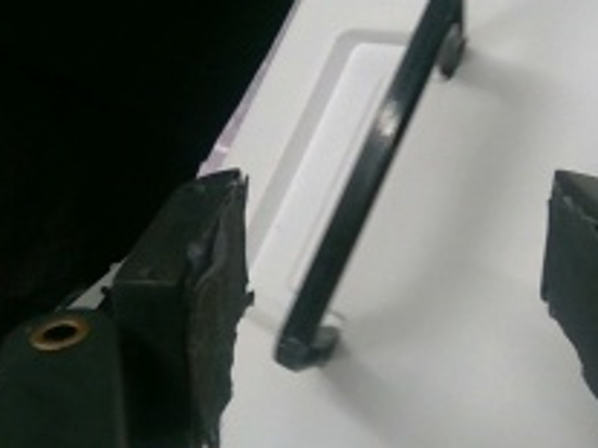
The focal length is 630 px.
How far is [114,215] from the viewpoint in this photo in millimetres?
1190

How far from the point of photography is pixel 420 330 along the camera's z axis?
181 mm

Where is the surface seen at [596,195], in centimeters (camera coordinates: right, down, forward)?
(4.4, -0.4, 8.9)

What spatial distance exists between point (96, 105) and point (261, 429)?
0.995 metres

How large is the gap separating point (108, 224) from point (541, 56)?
1.093m

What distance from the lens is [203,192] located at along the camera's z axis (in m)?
0.097

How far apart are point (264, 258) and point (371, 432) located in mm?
81

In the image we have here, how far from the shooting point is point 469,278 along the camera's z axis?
0.580ft

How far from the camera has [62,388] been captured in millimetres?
64

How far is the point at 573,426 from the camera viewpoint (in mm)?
148

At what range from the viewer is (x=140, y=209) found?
1217 millimetres

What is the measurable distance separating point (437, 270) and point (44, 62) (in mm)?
995

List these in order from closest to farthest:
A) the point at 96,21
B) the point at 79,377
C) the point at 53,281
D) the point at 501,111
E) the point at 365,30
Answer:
1. the point at 79,377
2. the point at 501,111
3. the point at 365,30
4. the point at 96,21
5. the point at 53,281

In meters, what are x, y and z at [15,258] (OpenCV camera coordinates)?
(-0.478, 0.057, 1.107)

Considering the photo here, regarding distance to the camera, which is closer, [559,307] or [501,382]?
[559,307]

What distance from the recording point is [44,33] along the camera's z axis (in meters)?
1.006

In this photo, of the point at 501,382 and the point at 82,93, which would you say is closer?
the point at 501,382
